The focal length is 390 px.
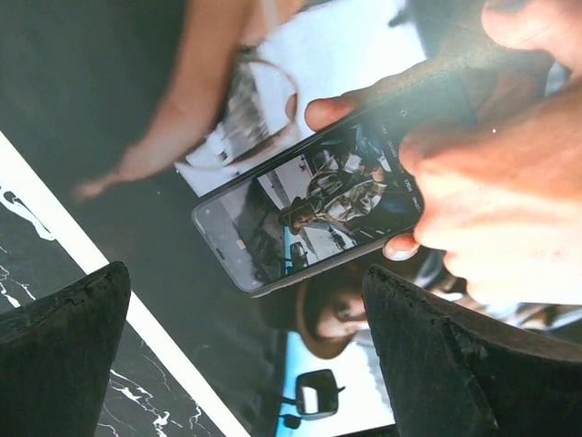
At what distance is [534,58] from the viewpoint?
0.531 feet

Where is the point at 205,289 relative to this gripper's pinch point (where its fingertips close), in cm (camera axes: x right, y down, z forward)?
(-3.1, 2.2, 7.4)

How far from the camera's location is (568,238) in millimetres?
208

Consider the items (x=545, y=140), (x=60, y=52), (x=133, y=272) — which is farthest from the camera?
(x=133, y=272)

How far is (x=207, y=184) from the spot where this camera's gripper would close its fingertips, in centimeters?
5.7

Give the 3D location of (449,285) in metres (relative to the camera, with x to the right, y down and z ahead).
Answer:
(0.086, 0.037, 0.223)

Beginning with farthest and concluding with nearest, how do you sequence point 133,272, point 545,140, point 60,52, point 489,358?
point 133,272 > point 545,140 > point 60,52 > point 489,358

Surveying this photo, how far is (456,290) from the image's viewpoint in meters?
0.225

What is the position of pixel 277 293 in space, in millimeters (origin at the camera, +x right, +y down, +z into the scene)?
(-8, 43, 224)

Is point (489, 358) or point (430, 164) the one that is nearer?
point (489, 358)

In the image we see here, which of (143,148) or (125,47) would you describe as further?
(143,148)

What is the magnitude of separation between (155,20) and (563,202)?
0.653ft

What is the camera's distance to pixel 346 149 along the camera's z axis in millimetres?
179

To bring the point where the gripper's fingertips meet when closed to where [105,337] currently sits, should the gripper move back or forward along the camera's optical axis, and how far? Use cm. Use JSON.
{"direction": "back", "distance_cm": 3.0}

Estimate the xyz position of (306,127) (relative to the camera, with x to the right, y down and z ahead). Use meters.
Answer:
(0.007, -0.040, 0.173)

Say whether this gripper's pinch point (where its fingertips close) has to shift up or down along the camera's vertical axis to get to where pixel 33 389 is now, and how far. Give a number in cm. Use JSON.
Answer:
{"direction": "down", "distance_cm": 1.7}

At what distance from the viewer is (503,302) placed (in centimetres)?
23.1

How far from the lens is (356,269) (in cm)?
21.5

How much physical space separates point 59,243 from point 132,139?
83 millimetres

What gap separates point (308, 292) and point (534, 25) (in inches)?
6.12

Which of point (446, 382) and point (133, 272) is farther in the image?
point (133, 272)

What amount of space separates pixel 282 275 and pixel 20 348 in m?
0.152

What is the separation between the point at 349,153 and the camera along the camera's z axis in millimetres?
180

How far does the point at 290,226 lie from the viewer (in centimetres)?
20.0

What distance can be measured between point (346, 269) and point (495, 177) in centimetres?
8.2

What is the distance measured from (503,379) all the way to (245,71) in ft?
0.446

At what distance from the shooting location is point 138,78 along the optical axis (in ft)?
0.521
